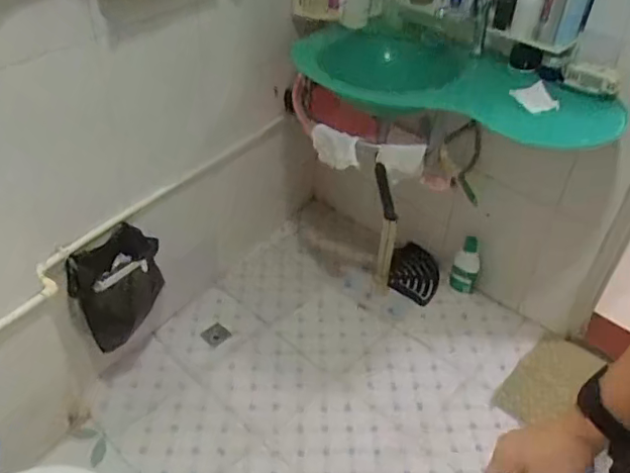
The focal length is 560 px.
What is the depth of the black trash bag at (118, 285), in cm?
146.1
